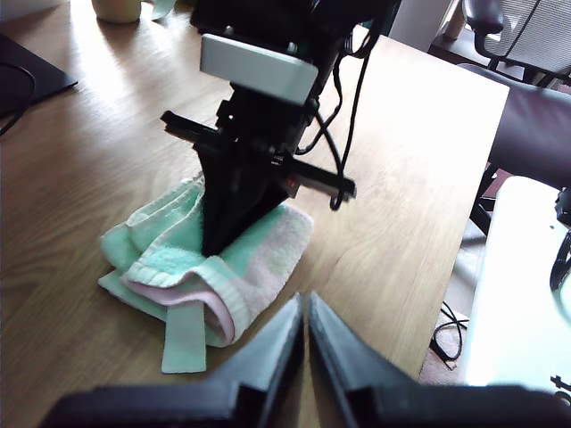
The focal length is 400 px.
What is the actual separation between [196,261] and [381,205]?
7.95 inches

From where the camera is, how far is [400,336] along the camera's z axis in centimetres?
31.6

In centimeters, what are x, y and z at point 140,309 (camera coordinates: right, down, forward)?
(-10.8, 6.5, 28.8)

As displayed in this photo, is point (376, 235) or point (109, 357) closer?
point (109, 357)

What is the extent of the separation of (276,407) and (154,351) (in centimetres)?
21.5

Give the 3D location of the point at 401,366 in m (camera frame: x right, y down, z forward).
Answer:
(0.081, 0.109, 0.299)

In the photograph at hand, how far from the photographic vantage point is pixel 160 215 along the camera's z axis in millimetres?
314

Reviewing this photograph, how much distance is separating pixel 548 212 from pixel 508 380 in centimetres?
23.0

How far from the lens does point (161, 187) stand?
372 mm

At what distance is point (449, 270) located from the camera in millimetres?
370

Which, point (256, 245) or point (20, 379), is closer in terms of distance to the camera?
point (20, 379)

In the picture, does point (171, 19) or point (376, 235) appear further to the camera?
point (171, 19)

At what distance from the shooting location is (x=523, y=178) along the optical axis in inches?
19.44

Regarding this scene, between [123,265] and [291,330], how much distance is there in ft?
0.743

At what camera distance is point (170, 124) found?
33.9 cm

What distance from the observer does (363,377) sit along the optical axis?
81 millimetres

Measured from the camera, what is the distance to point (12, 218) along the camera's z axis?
32.1 centimetres

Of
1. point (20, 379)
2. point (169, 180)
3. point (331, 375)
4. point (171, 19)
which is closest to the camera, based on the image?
point (331, 375)

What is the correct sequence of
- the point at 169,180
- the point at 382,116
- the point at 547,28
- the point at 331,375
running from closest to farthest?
1. the point at 331,375
2. the point at 169,180
3. the point at 382,116
4. the point at 547,28

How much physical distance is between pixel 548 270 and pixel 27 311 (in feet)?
1.449

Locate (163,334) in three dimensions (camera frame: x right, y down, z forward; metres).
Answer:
(-0.089, 0.081, 0.281)

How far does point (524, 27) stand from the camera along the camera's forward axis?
1.147m

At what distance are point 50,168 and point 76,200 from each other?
4.8cm
